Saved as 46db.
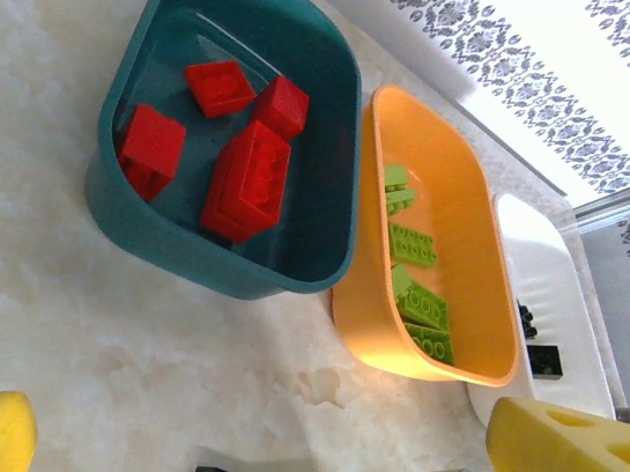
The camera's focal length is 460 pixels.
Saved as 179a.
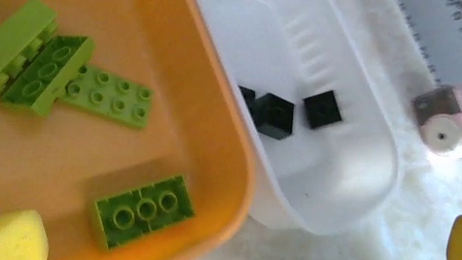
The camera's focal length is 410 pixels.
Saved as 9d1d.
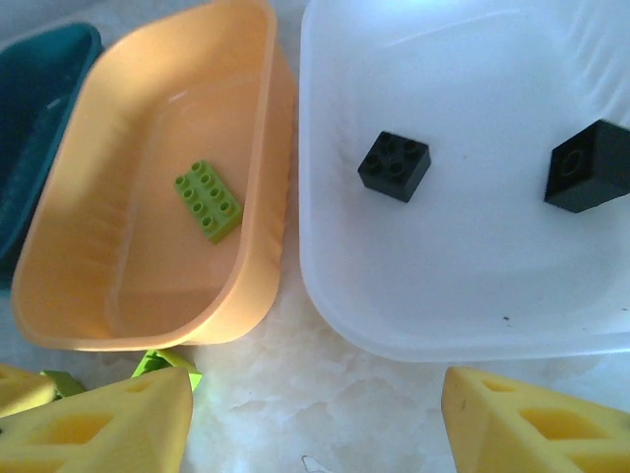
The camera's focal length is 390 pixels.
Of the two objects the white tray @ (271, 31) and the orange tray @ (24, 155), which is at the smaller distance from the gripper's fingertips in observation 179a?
the orange tray
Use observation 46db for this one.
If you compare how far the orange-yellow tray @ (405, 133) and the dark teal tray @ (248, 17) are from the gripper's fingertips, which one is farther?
the orange-yellow tray
